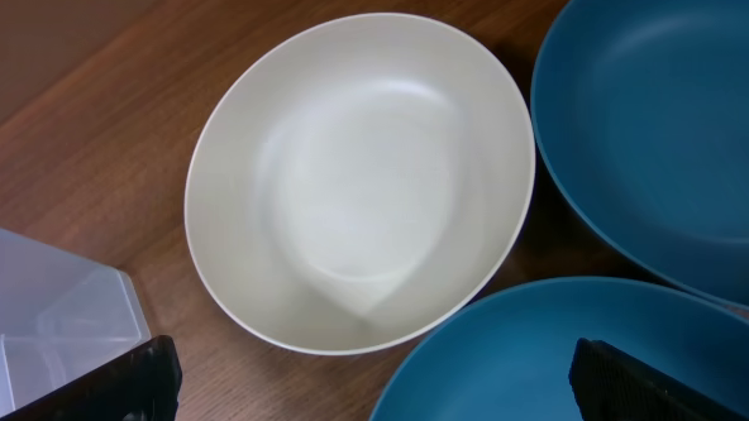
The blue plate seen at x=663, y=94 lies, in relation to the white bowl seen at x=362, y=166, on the right side of it in the image.
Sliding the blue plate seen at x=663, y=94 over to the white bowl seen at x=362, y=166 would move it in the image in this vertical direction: down.
